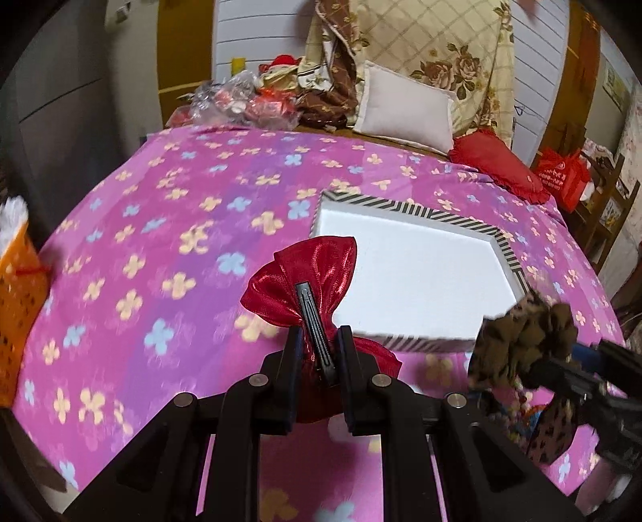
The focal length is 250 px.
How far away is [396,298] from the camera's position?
28.0 centimetres

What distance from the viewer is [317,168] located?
0.485 m

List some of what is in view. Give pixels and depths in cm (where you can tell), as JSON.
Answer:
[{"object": "floral quilt", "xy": [441, 44]}, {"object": "pink-purple bedspread", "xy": [181, 225], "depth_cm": 32.9}, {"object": "red satin bow hair clip", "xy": [312, 279], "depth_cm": 12.7}, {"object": "red cushion", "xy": [498, 161], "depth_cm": 63.9}, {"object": "pale pink pillow", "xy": [405, 109], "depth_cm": 75.4}]

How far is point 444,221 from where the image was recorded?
37.0 centimetres

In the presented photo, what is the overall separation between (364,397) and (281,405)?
27 millimetres

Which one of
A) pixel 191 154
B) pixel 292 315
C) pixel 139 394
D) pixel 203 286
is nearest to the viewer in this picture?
pixel 292 315

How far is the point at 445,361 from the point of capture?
0.231 m

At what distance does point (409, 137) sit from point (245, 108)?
1.995 feet

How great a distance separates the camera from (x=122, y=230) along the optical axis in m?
0.311

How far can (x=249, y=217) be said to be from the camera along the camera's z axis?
0.351m

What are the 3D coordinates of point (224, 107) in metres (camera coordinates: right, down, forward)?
(-0.356, -0.596, 0.710)

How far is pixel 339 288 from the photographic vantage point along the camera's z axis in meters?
0.130

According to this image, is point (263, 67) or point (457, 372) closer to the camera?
point (457, 372)

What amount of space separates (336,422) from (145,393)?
18.4 centimetres

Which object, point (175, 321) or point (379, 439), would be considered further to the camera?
point (175, 321)

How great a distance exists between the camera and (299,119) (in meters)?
0.781

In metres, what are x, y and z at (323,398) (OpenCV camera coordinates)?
(0.001, 0.062, 0.107)

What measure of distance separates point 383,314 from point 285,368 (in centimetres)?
19.4
